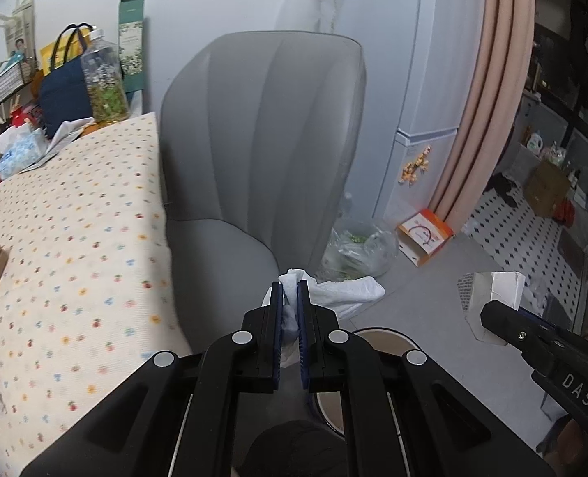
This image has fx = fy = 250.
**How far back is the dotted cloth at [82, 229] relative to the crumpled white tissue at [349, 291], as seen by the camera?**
2.2 inches

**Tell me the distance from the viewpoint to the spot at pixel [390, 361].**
2.9 inches

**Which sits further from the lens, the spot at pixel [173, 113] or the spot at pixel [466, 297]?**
the spot at pixel [173, 113]

